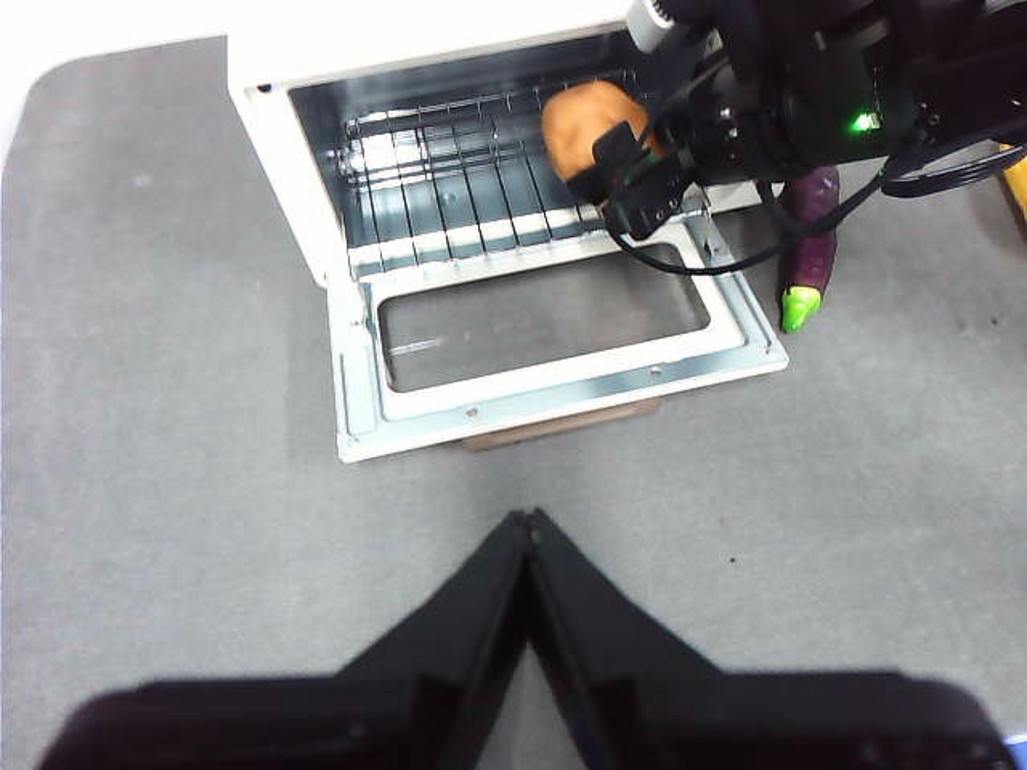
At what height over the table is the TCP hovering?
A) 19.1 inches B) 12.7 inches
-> B
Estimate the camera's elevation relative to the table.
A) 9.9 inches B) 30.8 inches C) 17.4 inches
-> C
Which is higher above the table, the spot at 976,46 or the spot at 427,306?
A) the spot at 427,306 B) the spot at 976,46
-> B
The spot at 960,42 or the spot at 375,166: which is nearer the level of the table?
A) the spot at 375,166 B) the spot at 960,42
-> A
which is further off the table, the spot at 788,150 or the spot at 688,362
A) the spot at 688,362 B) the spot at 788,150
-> B
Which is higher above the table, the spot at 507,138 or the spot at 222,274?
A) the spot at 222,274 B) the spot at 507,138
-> B
